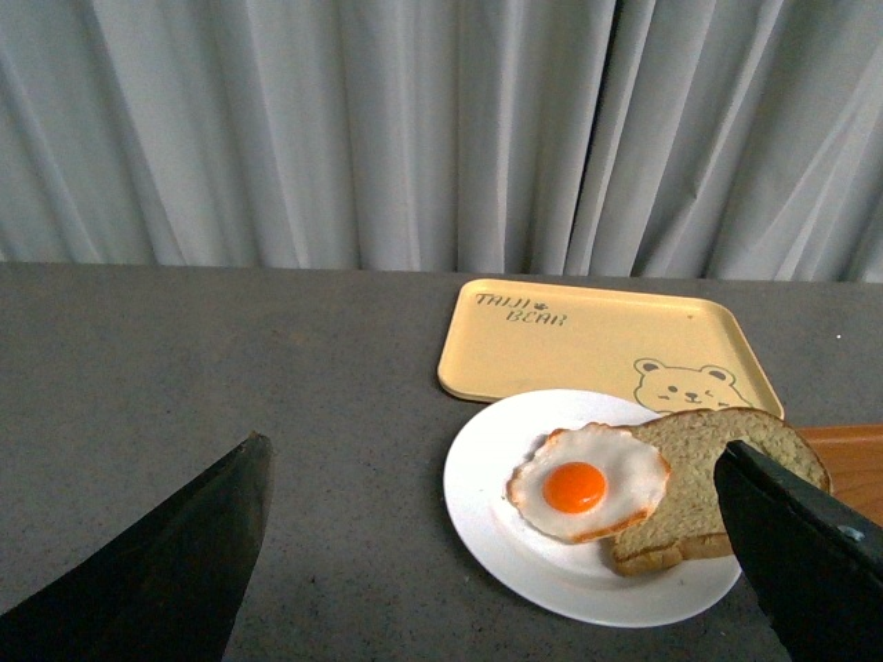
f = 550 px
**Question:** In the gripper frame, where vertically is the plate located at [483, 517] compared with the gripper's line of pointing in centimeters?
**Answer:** 22.1 centimeters down

